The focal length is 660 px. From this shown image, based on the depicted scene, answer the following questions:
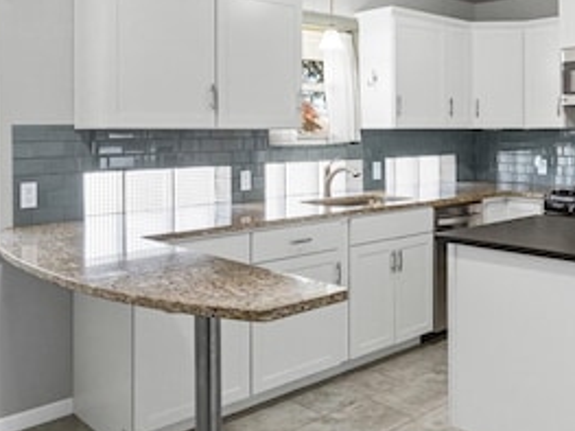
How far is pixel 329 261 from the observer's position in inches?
134

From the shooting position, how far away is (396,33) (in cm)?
428

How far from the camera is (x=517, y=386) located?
2565 millimetres

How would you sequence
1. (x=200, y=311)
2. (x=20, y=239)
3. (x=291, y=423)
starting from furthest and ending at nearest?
(x=291, y=423), (x=20, y=239), (x=200, y=311)

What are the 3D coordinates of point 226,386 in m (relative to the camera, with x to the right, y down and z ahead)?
(-0.27, 0.74, 3.08)

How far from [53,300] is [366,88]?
2433 millimetres

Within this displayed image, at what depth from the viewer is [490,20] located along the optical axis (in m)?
5.34

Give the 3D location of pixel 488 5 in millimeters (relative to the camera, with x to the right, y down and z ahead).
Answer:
(1689, -1774, 5342)

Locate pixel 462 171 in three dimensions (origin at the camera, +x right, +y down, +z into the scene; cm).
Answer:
(143, -38, 542)

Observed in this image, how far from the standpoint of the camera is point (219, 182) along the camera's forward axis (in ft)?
12.3

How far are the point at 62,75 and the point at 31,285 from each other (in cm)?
96

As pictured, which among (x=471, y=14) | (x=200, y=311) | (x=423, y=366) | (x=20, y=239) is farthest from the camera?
(x=471, y=14)

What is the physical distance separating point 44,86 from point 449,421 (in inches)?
92.0

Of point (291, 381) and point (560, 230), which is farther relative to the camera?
point (291, 381)

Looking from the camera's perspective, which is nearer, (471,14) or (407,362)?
(407,362)

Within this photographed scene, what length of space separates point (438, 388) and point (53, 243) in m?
2.07

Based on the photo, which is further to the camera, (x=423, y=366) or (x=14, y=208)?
(x=423, y=366)

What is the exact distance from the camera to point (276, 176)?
407 centimetres

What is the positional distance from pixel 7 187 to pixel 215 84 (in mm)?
1071

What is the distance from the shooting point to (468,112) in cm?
490

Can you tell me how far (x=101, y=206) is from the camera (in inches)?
127

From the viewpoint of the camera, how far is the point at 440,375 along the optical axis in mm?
3674

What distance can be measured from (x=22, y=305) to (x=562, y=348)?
2214 millimetres
